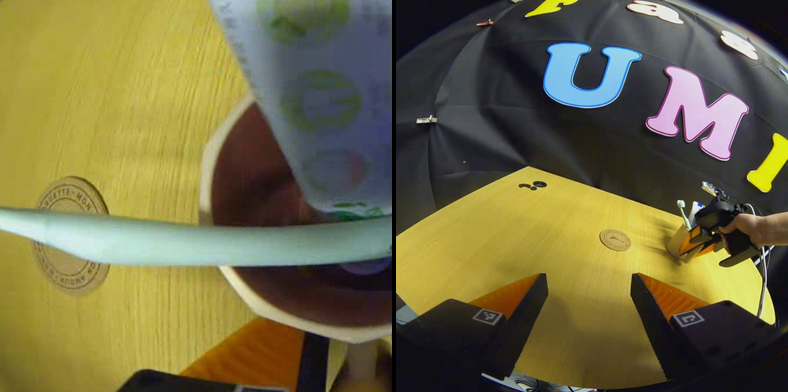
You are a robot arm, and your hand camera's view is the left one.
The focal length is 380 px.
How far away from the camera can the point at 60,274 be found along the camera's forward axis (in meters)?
0.261

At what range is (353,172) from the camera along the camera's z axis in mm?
92

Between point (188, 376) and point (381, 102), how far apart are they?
0.306 feet

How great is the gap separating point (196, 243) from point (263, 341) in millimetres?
47

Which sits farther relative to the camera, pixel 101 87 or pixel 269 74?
pixel 101 87

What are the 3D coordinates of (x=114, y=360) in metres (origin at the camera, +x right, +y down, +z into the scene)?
(-0.068, 0.125, 0.229)

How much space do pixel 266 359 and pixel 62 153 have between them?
0.770 feet

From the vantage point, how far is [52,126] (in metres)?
0.293

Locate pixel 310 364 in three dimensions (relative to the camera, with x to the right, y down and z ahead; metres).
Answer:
(0.025, 0.054, 0.091)

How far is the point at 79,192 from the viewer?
260 mm

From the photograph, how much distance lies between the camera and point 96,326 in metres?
0.238

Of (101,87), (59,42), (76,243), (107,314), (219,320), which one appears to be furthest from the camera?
(59,42)

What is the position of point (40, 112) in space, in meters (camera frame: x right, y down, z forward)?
(-0.147, -0.071, 0.308)

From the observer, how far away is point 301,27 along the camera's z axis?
0.057m

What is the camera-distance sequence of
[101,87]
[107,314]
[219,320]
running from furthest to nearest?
[101,87], [107,314], [219,320]

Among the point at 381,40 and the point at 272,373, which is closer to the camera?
the point at 381,40

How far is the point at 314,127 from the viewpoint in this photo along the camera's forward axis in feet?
0.261

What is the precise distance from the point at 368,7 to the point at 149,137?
7.62 inches

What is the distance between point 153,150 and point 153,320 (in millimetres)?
115

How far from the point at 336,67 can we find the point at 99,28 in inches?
11.41

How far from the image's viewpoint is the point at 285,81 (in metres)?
0.070

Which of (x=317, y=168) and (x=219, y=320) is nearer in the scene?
(x=317, y=168)

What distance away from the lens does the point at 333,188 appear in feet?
0.332
